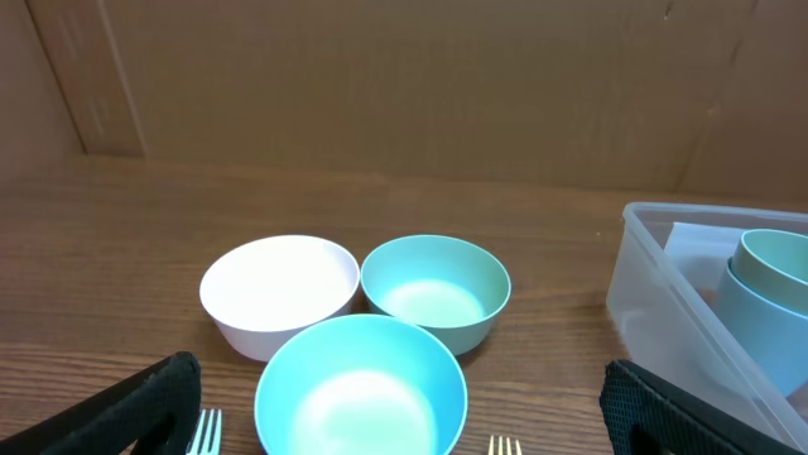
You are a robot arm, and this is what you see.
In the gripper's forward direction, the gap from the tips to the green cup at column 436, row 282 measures 25.4 cm.
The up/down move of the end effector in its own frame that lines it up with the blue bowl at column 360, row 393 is 15.1 cm down.
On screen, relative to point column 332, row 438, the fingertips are higher.
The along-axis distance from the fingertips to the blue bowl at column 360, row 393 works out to 13.0 cm.
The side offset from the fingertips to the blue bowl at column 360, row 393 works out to 3.0 cm to the left.
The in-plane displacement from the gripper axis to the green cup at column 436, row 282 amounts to 2.9 cm to the right and 14.3 cm down.
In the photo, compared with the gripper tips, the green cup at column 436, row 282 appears higher.
